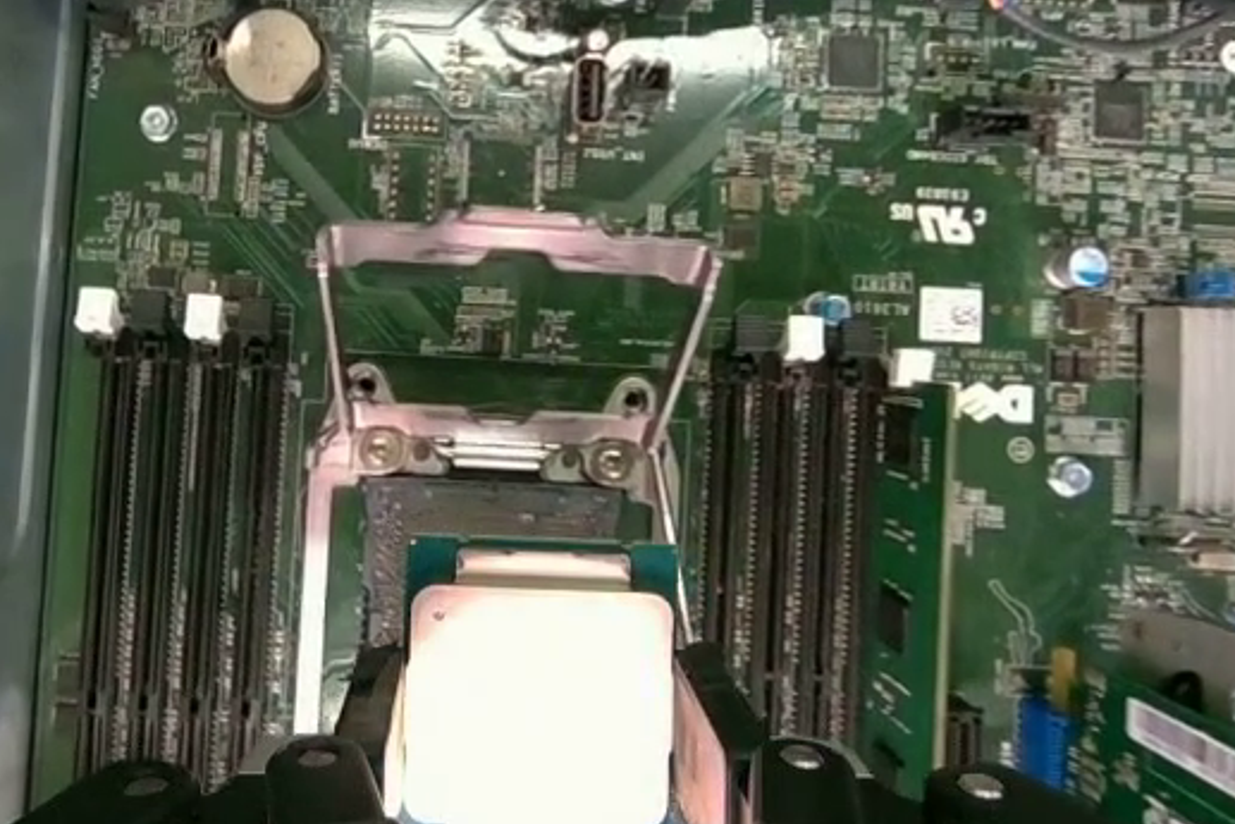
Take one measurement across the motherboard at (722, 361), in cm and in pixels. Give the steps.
Physical size ≈ 23.9 cm
Endpoints: (63, 361), (1233, 361)
Size in pixels = 1233 - 63 = 1170 px
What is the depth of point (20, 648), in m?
0.187
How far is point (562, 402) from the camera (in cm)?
19.6
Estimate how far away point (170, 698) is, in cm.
19.1
